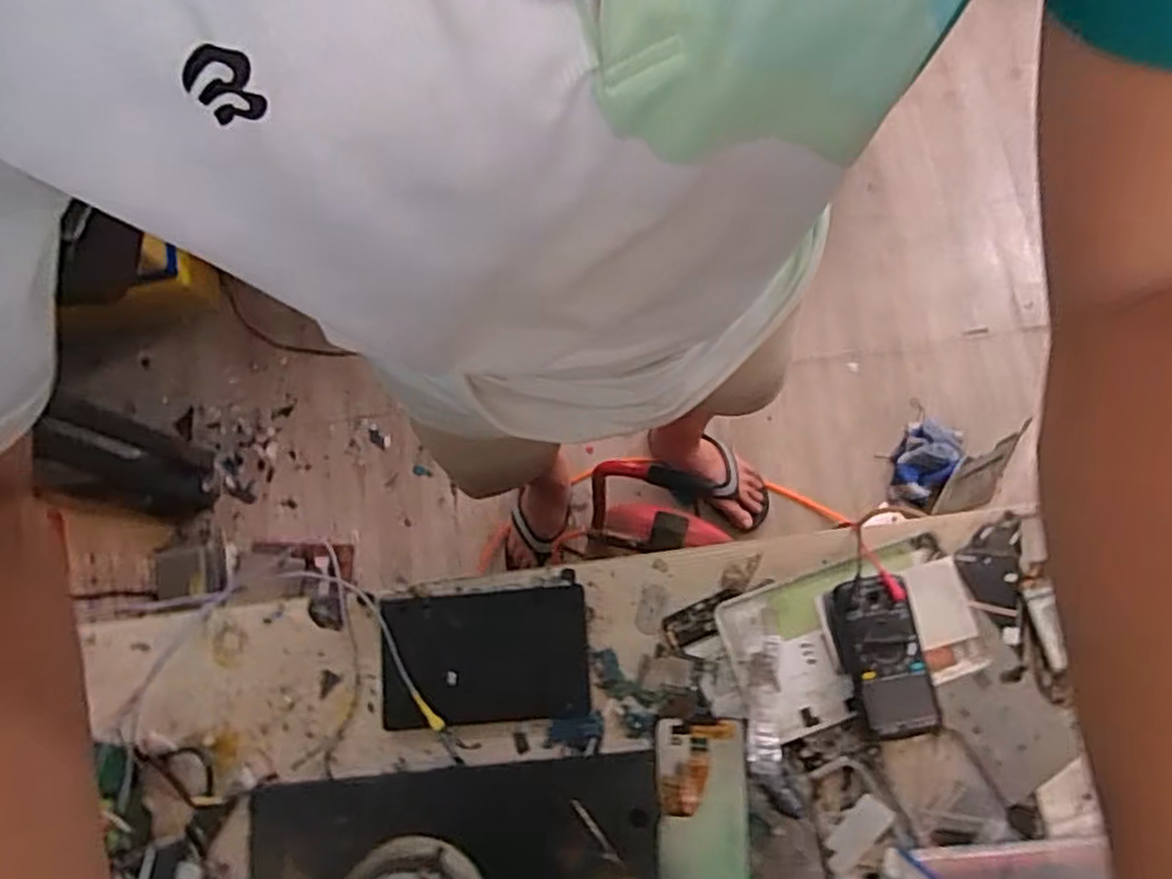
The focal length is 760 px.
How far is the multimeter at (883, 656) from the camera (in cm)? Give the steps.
Endpoints: (857, 575), (905, 738)
True size ~ 14.1 cm
Size in the image = sqrt((905 - 857)**2 + (738 - 575)**2) = 170 px
Depth = focal length * true size / size in the image = 760 * 14.1 / 170 = 63.0 cm
